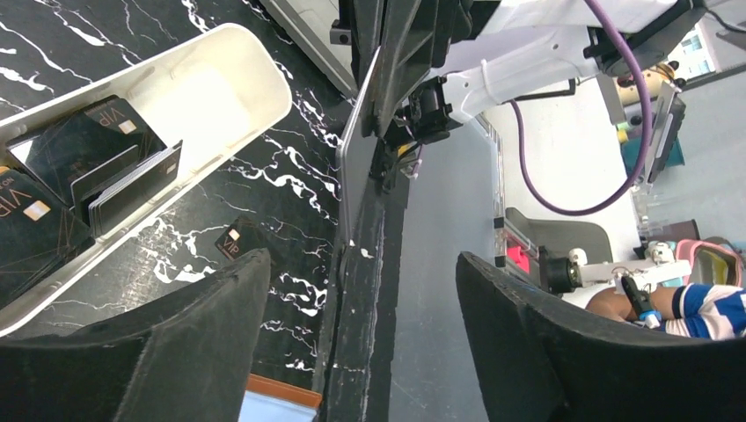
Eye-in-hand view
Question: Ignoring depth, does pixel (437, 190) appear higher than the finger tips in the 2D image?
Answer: Yes.

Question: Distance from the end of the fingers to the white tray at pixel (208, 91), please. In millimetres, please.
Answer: 365 millimetres.

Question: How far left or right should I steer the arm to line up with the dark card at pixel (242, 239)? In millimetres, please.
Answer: Roughly 136 millimetres to the left for the dark card at pixel (242, 239).

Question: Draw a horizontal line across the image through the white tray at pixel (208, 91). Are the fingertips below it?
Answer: Yes.

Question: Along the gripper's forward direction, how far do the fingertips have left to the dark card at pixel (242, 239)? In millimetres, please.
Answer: About 168 millimetres along the axis.

